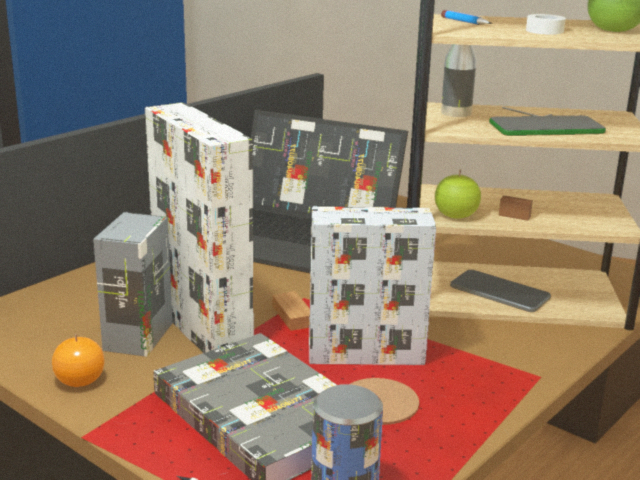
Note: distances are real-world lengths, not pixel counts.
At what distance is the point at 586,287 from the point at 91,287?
2.591 ft

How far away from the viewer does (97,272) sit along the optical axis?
1.205 m

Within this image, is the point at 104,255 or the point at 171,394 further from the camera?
the point at 104,255

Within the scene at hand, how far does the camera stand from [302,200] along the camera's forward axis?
169.8cm

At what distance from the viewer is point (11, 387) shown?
1.163 metres

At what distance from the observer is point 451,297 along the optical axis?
140.9 centimetres

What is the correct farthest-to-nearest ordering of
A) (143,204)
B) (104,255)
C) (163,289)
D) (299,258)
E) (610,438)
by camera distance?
(610,438) → (143,204) → (299,258) → (163,289) → (104,255)

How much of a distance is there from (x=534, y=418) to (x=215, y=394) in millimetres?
397

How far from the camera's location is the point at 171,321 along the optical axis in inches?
52.11

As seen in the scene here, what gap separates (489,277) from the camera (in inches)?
57.48

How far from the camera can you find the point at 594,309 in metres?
1.383

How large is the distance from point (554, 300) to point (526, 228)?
158 mm

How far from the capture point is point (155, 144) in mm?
1249

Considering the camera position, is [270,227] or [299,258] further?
[270,227]

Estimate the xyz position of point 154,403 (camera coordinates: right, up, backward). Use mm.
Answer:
(-208, -205, -1137)

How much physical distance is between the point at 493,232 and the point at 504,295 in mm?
138

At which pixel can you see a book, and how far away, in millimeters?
(248,404), 1080 millimeters

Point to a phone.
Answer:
[501, 290]

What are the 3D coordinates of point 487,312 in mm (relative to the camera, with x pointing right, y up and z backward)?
(253, -109, -1365)
